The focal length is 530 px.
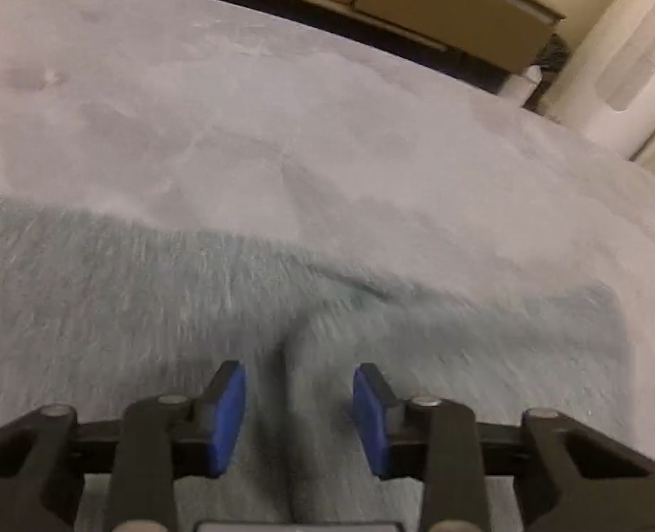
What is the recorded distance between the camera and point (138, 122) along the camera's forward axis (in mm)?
218

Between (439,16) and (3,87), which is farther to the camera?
(439,16)

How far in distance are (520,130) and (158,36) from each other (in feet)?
0.92

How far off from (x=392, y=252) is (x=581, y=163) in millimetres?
277

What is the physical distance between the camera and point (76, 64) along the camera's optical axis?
22.3cm

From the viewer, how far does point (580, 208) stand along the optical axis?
1.181 ft

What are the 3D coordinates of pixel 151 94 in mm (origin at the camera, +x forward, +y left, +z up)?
(232, 82, 81)

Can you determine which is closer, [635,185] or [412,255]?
[412,255]

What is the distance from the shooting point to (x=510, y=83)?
5.153ft

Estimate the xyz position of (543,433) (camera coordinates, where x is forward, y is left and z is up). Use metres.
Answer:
(0.089, -0.040, -0.031)

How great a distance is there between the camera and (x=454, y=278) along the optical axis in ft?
0.80

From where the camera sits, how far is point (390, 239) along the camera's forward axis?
0.24 metres

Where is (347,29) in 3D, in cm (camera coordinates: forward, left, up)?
(133.7, -6.0, 63.7)

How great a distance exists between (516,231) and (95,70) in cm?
24.3

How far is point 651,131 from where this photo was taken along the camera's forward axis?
165.1 centimetres

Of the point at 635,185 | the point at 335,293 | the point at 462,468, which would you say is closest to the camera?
the point at 462,468

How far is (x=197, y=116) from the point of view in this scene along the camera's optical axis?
23.7 cm

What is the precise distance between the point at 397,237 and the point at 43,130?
0.16 m

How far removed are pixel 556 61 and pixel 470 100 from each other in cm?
168.5

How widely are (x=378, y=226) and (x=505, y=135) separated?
18.7cm

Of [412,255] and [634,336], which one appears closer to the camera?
[412,255]

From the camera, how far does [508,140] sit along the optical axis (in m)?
0.37

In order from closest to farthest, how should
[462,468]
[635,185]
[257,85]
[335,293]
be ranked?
[462,468] < [335,293] < [257,85] < [635,185]
